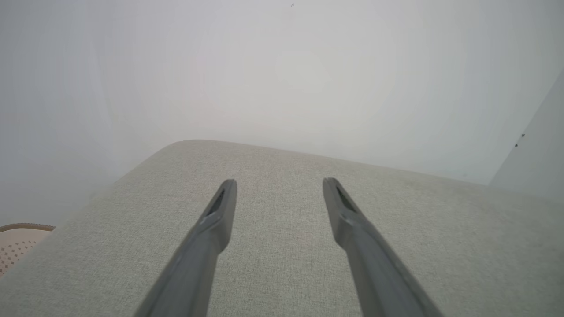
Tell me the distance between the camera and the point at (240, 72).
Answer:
625 mm
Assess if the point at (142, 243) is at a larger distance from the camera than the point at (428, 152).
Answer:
no
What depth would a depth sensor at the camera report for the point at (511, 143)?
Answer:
659 mm
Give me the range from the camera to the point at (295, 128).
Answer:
695 mm
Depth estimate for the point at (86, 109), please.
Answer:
710 mm
